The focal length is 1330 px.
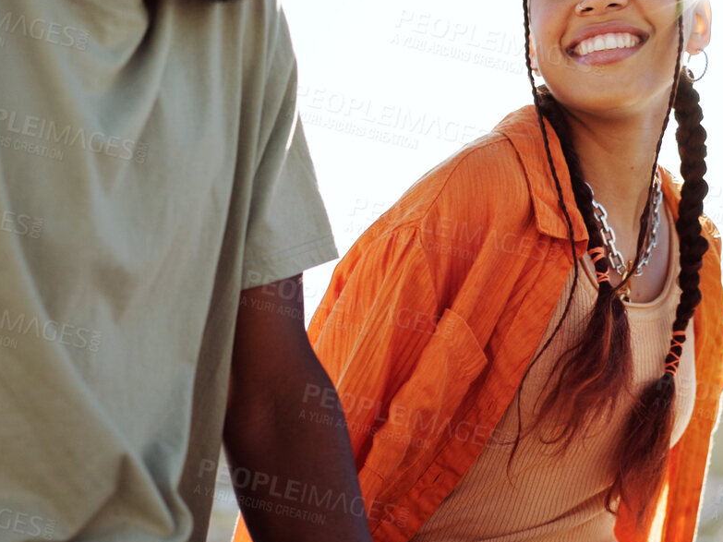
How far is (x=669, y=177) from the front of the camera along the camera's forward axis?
109 inches

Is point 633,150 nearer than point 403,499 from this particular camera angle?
No

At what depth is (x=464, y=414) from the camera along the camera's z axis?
218cm

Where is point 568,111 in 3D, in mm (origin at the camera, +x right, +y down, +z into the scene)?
(403, -311, 2576)

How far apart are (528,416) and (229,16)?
0.95 m

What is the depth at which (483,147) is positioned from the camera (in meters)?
2.38

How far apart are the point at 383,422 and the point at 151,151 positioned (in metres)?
0.89

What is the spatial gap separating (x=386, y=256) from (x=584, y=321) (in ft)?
1.18

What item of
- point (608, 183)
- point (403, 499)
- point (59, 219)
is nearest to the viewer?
point (59, 219)

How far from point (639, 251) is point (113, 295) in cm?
140

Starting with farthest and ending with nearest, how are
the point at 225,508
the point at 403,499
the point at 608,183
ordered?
the point at 225,508
the point at 608,183
the point at 403,499

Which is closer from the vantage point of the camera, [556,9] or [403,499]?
[403,499]

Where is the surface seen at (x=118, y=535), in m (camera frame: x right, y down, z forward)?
(-0.23, 0.25, 1.31)

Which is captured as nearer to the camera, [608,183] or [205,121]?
[205,121]

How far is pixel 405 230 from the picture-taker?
226cm

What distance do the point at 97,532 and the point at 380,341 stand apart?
945 millimetres

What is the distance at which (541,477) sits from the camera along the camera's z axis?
2202mm

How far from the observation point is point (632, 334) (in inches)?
93.3

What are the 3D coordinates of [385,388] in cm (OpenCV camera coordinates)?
(4, 19, 219)

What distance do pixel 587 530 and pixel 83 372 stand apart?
1163 millimetres

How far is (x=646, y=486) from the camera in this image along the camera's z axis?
2287 mm

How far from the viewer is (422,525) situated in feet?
7.08

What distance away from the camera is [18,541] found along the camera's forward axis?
122 centimetres
